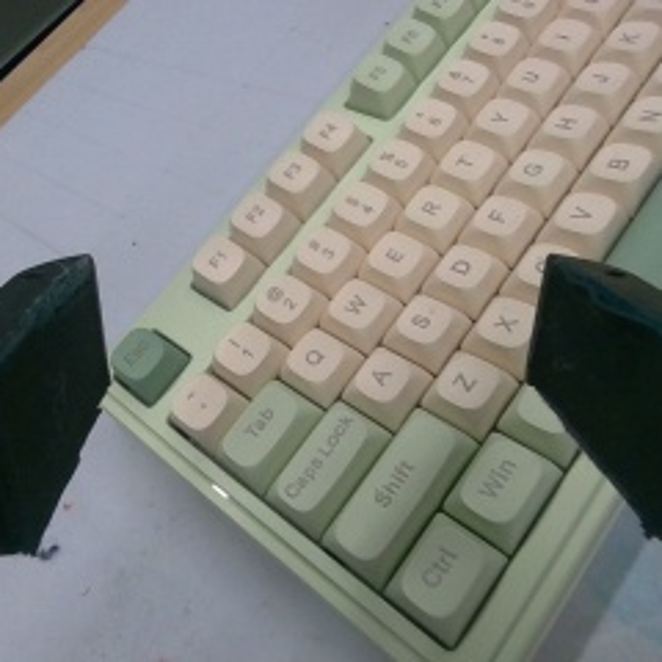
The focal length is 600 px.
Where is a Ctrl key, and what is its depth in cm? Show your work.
Pixel: (448, 575)
Edge pixels: (416, 622), (475, 536)
Apparent span = sqrt((475 - 416)^2 + (622 - 536)^2) = 104 px
True span: about 2.2 cm
Depth = focal length * true span / apparent span = 600 * 2.2 / 104 = 12.7 cm
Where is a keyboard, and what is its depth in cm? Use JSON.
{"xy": [602, 131], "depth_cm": 17.2}
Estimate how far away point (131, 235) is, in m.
0.268
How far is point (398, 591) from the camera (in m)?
0.129
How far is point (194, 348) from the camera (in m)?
0.183
